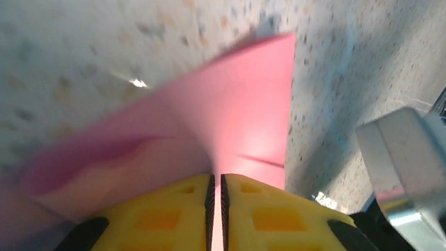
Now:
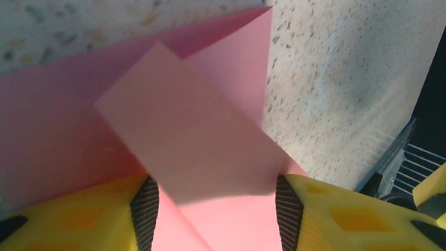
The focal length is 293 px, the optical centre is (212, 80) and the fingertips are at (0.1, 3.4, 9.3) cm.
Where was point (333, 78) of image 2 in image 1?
[360, 75]
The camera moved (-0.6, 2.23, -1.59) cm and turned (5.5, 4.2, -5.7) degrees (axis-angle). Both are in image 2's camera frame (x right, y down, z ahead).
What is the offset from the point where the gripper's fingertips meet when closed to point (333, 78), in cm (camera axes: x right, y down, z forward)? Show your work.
In image 1: (360, 75)
Lens distortion: small
Corrected for the turn = (360, 75) rotated by (-5.5, -4.2, 5.7) degrees = (333, 116)
Shift in y = 116 - 78 = 38 px
Pixels from centre = 116 - 80 = 36 px
Depth = (focal length * move down - pixels from centre * move ahead) / shift = (293 * 2.23 - 36 * (-1.59)) / 38 = (653.39 - (-57.24)) / 38 = 710.63 / 38 = 18.7 cm
Right of the camera = (x - centre x) * depth / focal length = (333 - 212) * 18.7 / 293 = 7.7 cm
Down from the camera = (y - centre y) * depth / focal length = (78 - 80) * 18.7 / 293 = -0.1 cm
From the fingertips = (right, down, depth) - fingertips = (7.7, -0.1, 18.7) - (0.1, 3.4, 9.3) = (7.6, -3.5, 9.4) cm
Would closing now pinch that exact spot? no
